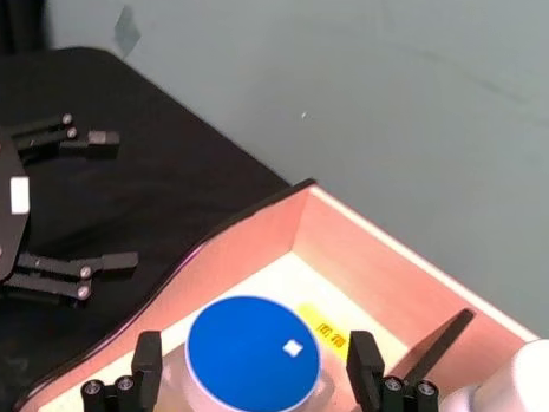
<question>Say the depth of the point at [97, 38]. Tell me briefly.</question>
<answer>Its depth is about 71.7 cm.</answer>
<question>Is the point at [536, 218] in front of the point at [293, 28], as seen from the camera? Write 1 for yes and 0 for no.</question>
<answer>1</answer>
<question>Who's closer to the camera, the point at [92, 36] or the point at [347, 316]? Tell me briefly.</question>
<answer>The point at [347, 316] is closer.</answer>
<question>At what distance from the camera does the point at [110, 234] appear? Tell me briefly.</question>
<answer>I'd say 40.6 cm.</answer>
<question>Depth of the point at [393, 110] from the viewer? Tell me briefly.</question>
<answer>Roughly 40.7 cm.</answer>
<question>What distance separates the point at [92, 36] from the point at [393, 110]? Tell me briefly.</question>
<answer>It's about 54.2 cm.</answer>
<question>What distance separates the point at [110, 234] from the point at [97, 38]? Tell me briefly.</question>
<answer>Estimated: 44.9 cm.</answer>
